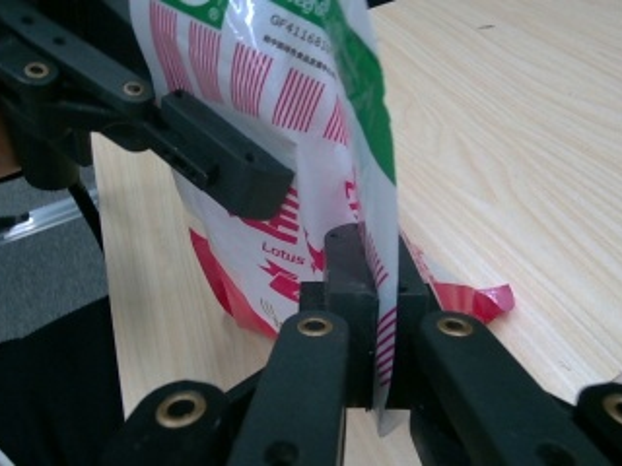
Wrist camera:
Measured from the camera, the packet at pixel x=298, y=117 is 11.2 centimeters away.
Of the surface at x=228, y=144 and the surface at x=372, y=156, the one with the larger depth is the surface at x=228, y=144.
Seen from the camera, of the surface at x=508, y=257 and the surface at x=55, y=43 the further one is the surface at x=508, y=257.
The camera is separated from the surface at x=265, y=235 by 14.1 centimeters.
